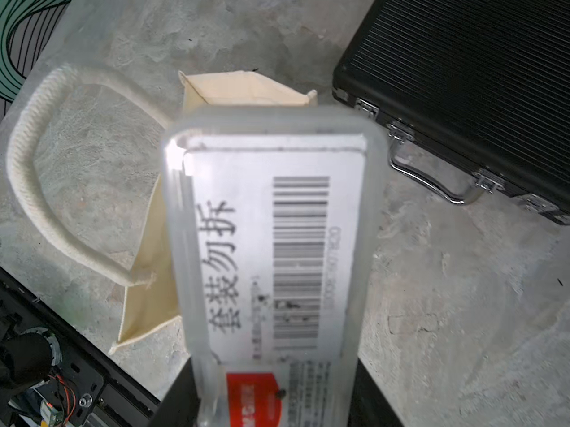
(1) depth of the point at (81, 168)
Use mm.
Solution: 432 mm
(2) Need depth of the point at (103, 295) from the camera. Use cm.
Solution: 41.0 cm
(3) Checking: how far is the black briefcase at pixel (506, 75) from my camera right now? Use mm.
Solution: 330 mm
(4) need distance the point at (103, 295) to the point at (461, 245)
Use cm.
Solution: 46.8 cm
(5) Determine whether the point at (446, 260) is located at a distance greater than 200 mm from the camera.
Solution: yes
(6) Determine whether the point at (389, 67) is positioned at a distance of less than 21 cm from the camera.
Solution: no
